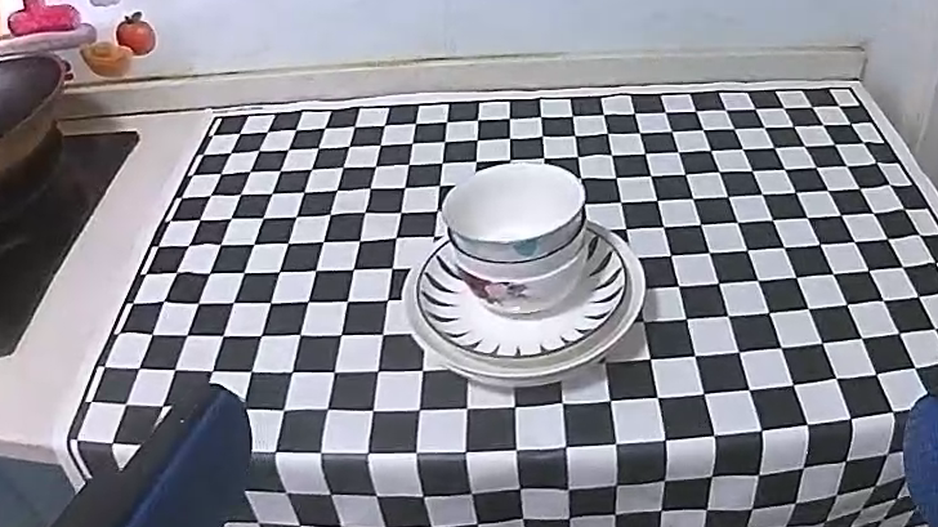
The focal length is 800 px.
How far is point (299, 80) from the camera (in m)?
1.009
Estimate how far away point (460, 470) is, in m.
0.583
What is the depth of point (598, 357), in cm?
63.3
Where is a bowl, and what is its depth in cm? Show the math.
Pixel: (518, 210)
Edge pixels: (442, 219), (583, 207)
Apparent size = √((583 − 442)² + (219 − 207)²) = 142 px
Actual size ≈ 11.3 cm
Depth = focal length × actual size ÷ apparent size = 800 × 11.3 ÷ 142 = 63.7 cm
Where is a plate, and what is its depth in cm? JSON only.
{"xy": [461, 333], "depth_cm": 64.4}
